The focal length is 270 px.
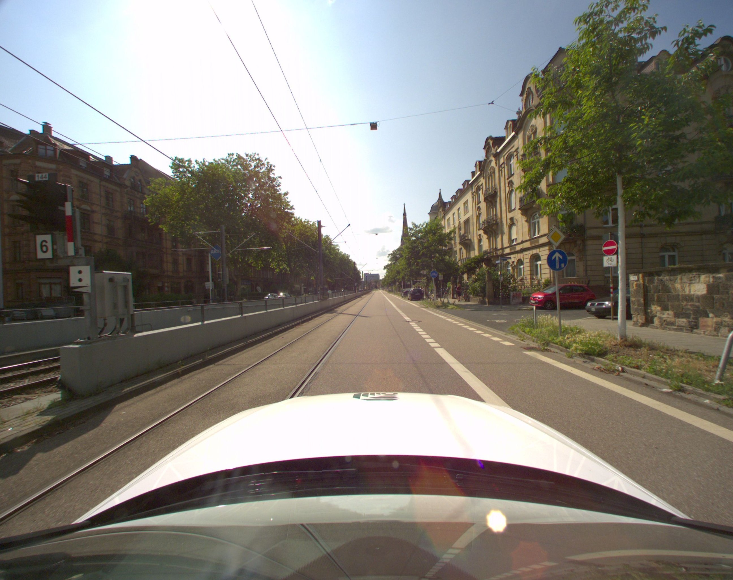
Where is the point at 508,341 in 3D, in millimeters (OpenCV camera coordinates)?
(3850, 1470, 7749)

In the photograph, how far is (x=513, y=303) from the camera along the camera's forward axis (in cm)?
2065

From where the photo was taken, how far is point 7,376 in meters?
6.71

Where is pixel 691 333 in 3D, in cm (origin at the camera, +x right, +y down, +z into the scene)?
(848, 118, 727)

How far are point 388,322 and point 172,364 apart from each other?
343 inches

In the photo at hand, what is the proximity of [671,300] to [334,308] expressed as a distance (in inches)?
765

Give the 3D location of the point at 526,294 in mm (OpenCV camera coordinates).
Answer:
(12208, 460, 21656)

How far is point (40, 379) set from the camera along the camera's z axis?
679 centimetres

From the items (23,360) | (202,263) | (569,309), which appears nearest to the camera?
(23,360)

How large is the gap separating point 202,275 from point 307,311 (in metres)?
41.9

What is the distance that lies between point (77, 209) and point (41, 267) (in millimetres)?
35395

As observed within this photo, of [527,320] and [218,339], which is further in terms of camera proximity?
[527,320]

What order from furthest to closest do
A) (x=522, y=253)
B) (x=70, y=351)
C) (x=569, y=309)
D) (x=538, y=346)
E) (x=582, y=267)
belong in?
(x=522, y=253) > (x=582, y=267) > (x=569, y=309) > (x=70, y=351) > (x=538, y=346)

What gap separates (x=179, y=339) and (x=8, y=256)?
38.1 metres

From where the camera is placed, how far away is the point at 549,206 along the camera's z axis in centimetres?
694

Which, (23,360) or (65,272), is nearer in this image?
(23,360)

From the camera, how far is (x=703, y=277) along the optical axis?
708cm

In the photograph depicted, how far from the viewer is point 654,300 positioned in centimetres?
838

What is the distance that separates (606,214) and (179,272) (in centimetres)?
5286

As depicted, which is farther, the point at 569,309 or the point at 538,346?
the point at 569,309

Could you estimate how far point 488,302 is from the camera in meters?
21.1

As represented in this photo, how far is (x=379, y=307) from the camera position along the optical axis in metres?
23.1

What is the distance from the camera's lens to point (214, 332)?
23.6ft
